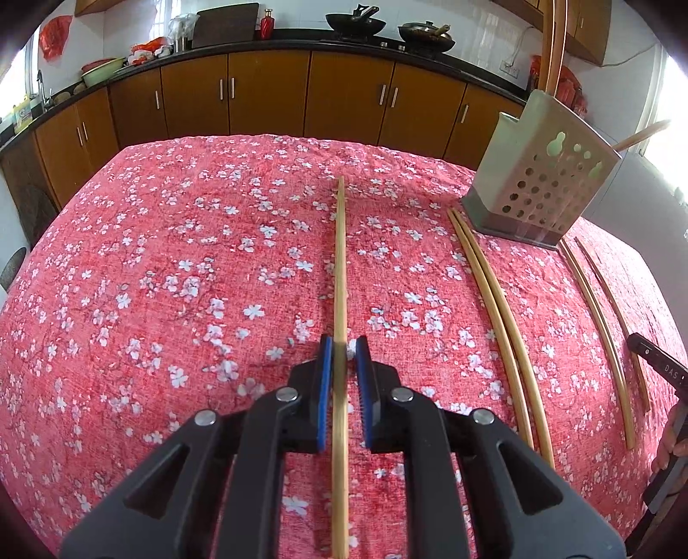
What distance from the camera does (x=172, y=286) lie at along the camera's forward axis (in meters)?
0.136

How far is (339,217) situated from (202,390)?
0.481 feet

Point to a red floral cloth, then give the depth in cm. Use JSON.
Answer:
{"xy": [171, 280], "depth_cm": 13.9}

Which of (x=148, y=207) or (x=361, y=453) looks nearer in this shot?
(x=361, y=453)

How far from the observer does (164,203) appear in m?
0.183

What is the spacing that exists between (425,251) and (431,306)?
1.95 inches

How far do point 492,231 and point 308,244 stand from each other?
0.169m

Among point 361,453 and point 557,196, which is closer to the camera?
point 361,453

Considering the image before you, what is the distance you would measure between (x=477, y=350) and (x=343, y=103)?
4.128 feet

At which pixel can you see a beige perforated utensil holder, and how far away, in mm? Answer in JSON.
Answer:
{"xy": [546, 184], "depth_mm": 169}

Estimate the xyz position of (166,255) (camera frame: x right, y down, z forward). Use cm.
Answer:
(-12.0, -1.7, 15.0)

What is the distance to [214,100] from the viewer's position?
94.2 cm

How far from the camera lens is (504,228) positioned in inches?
8.46

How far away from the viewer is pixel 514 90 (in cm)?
126.3

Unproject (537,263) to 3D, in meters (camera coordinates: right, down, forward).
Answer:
(0.191, -0.017, 0.209)

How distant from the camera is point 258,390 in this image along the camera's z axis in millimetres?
110

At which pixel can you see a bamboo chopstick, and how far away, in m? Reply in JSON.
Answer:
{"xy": [340, 257], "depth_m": 0.165}

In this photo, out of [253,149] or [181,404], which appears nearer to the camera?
[181,404]

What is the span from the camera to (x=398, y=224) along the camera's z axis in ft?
0.666

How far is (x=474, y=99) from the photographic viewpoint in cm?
97.9
